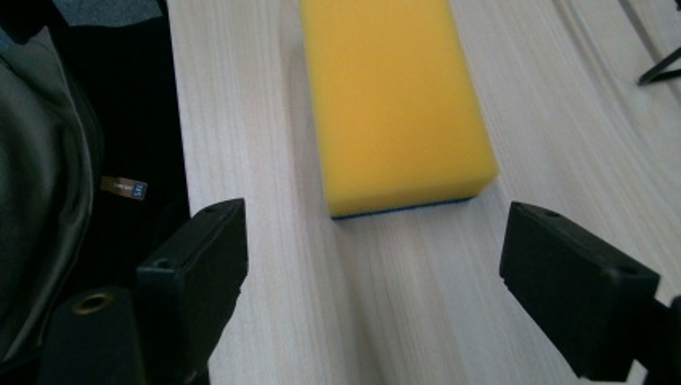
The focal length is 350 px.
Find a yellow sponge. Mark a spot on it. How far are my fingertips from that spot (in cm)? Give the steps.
Where the fingertips would meet: at (367, 219), depth ≈ 11.2 cm
Yellow sponge: at (407, 156), depth ≈ 13.6 cm
Forward = object depth - fingertip depth = 13.6 - 11.2 = 2.4 cm
Right of the fingertips ≈ 1.8 cm
Down from the fingertips ≈ -2.3 cm
Distance = √(forward² + right² + down²) = √(2.4² + 1.8² + (-2.3)²) = 3.8 cm
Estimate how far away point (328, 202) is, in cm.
13.7
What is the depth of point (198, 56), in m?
0.195
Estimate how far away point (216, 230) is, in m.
0.079
